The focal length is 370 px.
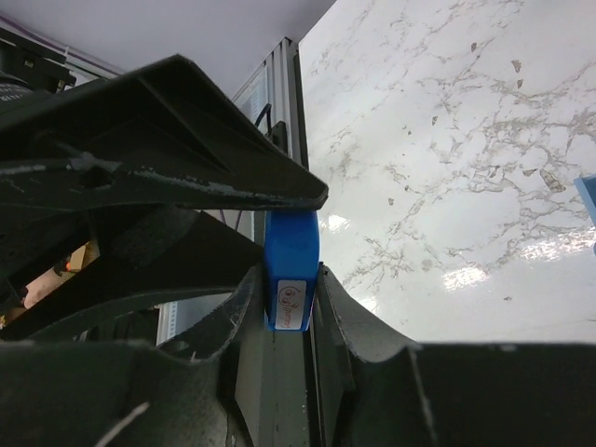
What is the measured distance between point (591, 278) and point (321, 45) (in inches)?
21.55

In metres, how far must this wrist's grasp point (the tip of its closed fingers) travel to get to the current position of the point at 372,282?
0.303

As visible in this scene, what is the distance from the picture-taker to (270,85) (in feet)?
2.488

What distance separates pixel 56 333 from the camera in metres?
0.148

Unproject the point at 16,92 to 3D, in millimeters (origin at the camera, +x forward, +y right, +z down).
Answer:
(141, -110, -52)

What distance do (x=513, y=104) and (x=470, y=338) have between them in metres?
0.224

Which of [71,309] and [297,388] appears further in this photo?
[297,388]

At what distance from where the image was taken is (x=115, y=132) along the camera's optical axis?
0.418 feet

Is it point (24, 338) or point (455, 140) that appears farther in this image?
point (455, 140)

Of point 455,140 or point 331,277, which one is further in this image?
point 455,140

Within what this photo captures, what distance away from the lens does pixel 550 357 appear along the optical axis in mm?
33

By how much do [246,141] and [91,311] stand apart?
97 millimetres

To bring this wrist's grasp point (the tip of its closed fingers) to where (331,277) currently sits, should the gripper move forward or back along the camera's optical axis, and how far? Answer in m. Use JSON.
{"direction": "back", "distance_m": 0.021}

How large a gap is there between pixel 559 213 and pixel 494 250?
59 millimetres

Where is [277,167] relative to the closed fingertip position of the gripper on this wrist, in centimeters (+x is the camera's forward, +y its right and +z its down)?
(-0.7, -0.6, -4.3)

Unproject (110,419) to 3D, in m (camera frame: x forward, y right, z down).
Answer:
(0.034, -0.017, 0.018)

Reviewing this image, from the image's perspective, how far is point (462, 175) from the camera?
37.1 centimetres

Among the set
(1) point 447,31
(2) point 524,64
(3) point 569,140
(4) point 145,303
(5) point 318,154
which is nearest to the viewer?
(4) point 145,303

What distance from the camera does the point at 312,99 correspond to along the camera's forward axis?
62.8 cm

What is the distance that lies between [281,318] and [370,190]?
0.352 metres

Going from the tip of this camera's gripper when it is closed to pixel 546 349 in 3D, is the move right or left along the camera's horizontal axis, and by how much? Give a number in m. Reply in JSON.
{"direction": "right", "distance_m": 0.025}

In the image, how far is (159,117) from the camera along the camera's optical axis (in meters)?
0.134

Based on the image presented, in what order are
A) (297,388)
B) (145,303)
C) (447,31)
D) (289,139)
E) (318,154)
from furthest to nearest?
1. (289,139)
2. (318,154)
3. (297,388)
4. (447,31)
5. (145,303)

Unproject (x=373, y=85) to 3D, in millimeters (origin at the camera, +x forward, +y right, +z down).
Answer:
(509, 109, -195)

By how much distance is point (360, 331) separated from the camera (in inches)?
3.27

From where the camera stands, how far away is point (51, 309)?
0.147m

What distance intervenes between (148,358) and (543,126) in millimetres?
379
